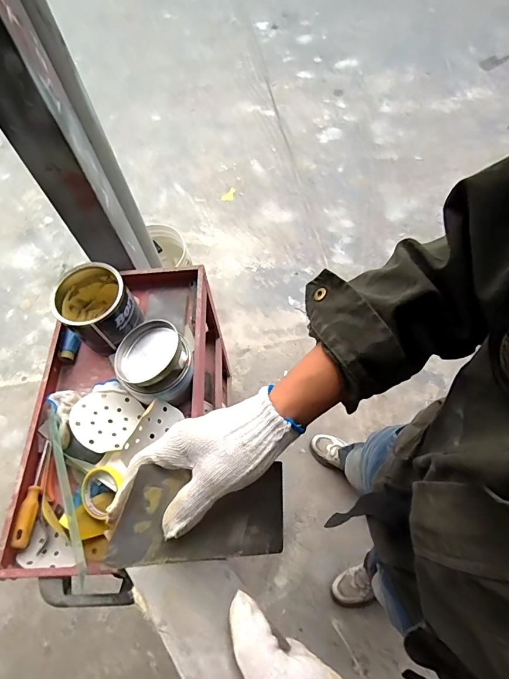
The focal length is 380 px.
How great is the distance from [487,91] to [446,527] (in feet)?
8.49

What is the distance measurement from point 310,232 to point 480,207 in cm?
162.2

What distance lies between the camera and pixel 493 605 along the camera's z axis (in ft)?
0.82

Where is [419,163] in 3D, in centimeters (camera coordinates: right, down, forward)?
(85.5, -91.9, 201.5)

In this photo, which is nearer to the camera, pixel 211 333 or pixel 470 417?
pixel 470 417

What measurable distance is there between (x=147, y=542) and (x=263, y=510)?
0.320 ft

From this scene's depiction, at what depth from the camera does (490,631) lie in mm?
256

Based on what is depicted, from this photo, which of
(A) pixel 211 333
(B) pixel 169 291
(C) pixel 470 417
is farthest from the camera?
(A) pixel 211 333

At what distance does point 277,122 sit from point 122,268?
1.76m

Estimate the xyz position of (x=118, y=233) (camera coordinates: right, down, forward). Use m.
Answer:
(-0.309, -0.242, 0.859)

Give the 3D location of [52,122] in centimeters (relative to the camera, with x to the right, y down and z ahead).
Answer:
(-33.6, -36.0, 62.6)

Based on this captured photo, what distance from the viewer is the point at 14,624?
1204mm

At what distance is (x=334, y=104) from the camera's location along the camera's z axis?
7.411 feet

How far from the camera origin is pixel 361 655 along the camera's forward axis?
1.10 meters

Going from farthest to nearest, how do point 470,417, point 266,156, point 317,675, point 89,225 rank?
point 266,156 → point 89,225 → point 470,417 → point 317,675

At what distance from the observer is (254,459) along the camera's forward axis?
0.29m

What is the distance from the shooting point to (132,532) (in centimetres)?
28.8

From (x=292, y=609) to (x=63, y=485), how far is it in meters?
0.85

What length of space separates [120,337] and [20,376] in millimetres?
1077

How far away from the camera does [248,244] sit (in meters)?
1.87

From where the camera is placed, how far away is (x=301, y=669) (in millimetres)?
230

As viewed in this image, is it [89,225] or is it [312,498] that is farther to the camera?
[312,498]

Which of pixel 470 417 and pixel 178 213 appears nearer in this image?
pixel 470 417
